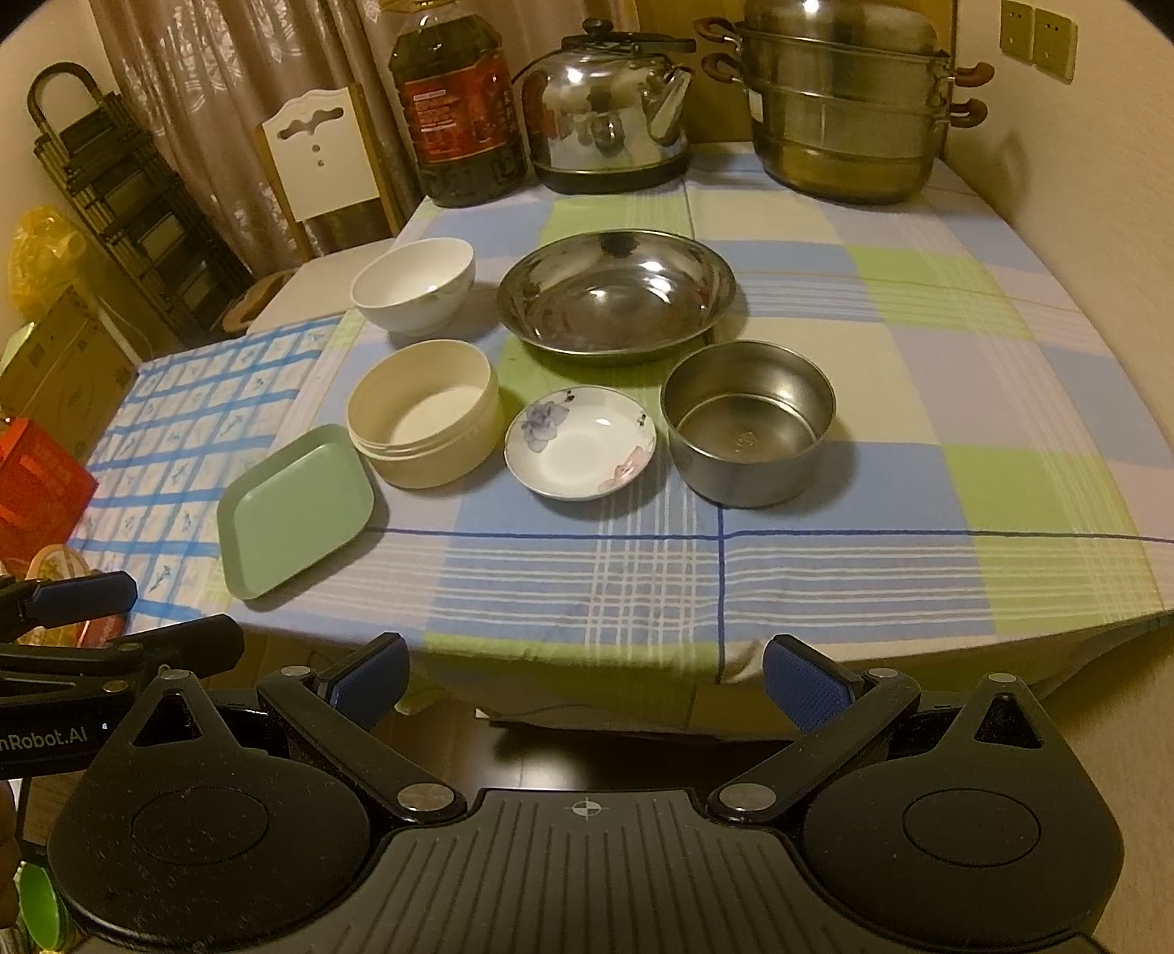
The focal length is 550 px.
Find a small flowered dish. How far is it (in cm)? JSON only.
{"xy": [580, 441], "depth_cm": 39.5}
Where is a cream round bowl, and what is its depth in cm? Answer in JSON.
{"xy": [423, 415], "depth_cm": 43.7}
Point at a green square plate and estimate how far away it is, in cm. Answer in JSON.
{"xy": [298, 503], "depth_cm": 40.2}
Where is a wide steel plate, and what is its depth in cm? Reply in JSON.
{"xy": [615, 294], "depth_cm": 49.4}
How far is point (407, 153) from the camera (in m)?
1.49
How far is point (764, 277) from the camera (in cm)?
48.7
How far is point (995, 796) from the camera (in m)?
0.05
